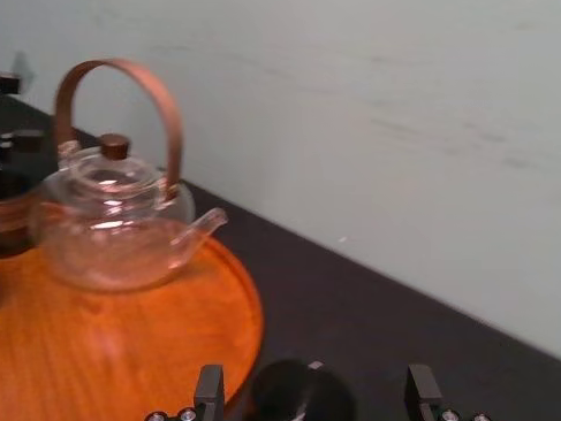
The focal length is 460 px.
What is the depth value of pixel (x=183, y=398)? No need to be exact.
31 centimetres

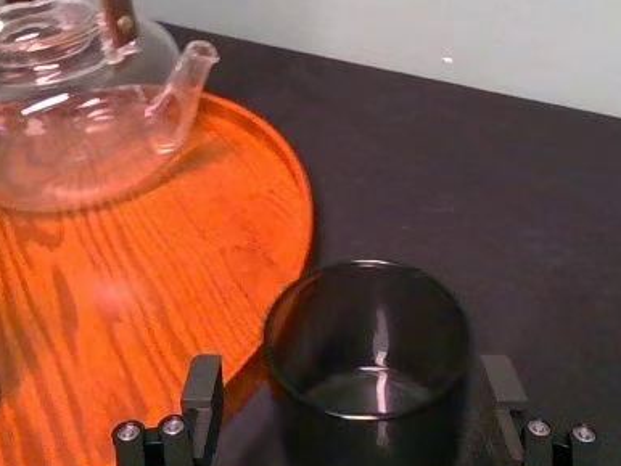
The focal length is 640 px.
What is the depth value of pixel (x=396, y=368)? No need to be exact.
25 centimetres

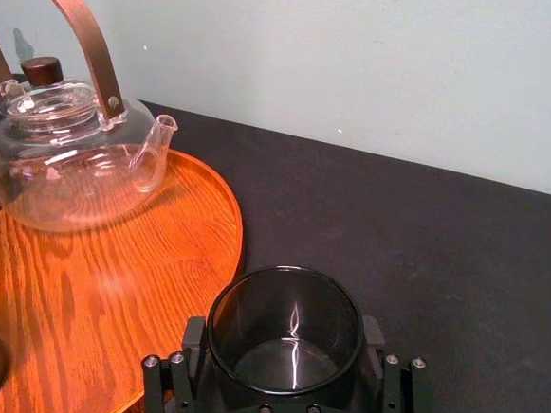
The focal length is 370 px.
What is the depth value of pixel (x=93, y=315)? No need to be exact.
23 centimetres

